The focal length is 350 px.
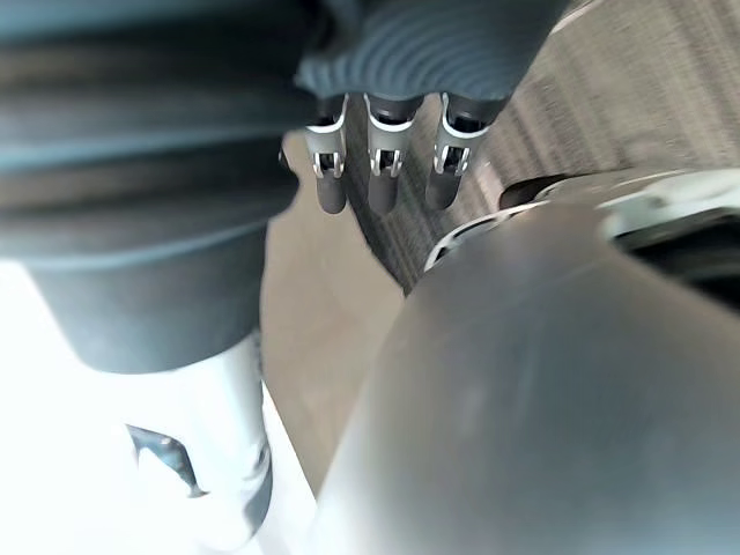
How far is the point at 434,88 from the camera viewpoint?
0.053 metres

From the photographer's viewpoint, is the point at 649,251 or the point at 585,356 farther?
the point at 649,251

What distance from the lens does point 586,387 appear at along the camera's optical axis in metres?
0.061

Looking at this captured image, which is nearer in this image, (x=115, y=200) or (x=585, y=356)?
(x=115, y=200)

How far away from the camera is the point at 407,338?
6.2 cm

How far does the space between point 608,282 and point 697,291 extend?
0.125ft

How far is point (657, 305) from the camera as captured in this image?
68 millimetres

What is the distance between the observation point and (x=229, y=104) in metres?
0.035

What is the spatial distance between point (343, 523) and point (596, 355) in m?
0.053

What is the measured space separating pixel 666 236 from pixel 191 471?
0.147 metres

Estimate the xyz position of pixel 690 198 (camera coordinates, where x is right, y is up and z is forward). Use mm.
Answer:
(110, 31, 114)

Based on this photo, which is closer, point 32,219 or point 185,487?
point 32,219

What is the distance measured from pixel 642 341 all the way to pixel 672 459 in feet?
0.072

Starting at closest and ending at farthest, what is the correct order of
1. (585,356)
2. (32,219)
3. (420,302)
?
(32,219) → (585,356) → (420,302)

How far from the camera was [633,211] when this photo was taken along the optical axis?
4.55 inches

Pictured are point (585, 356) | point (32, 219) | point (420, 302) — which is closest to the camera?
point (32, 219)

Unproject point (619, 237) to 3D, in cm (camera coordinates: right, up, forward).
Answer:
(8.2, 1.7, 11.0)

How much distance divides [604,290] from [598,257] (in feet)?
0.042

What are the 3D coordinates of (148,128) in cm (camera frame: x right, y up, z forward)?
(-2.0, 1.5, 3.3)

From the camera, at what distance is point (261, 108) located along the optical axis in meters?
0.038

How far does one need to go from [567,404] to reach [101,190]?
0.242 feet

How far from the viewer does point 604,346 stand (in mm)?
65

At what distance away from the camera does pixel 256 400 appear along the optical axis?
7.0 cm
